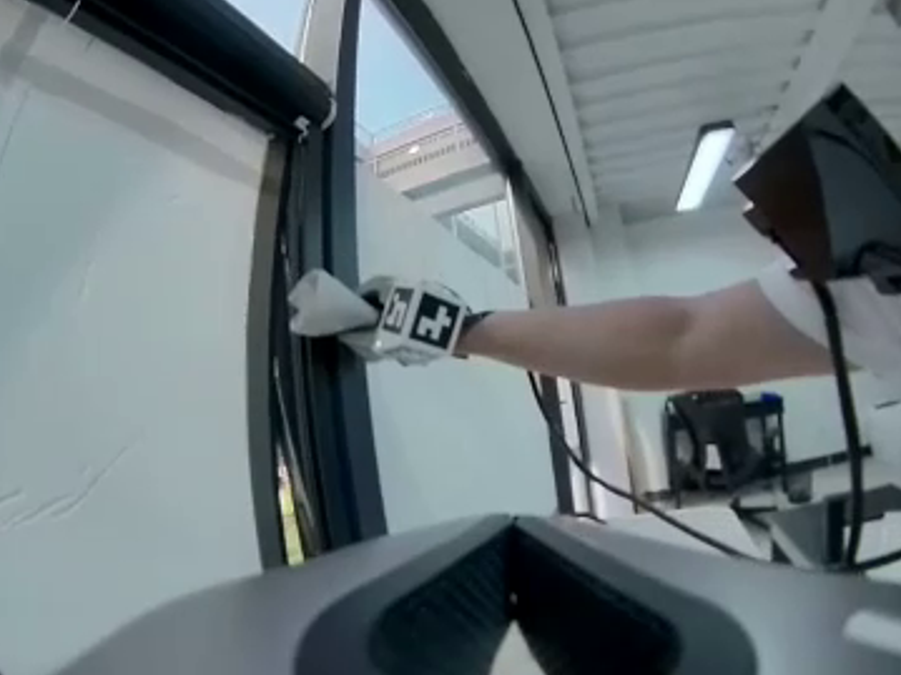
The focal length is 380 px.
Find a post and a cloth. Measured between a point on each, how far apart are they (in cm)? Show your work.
Post: pixel (337, 445), depth ≈ 40.5 cm
Cloth: pixel (332, 307), depth ≈ 39.6 cm
Gap in the image plane ≈ 15.7 cm
Depth gap = 40.5 − 39.6 = 0.9 cm
Distance = √(gap in the image plane² + depth gap²) = √(15.7² + 0.9²) = 15.7 cm
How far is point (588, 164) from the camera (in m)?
2.085
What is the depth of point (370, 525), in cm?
40.6
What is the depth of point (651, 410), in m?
2.124
